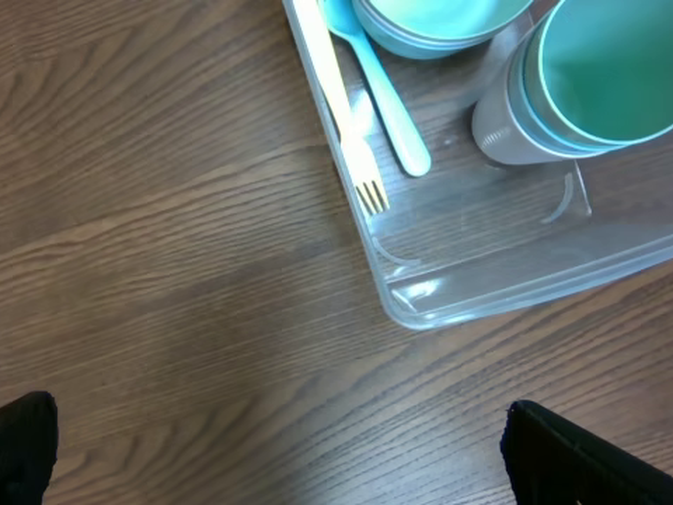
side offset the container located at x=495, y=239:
Right 6 inches
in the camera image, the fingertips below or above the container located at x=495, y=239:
Below
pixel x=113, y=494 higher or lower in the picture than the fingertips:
Lower
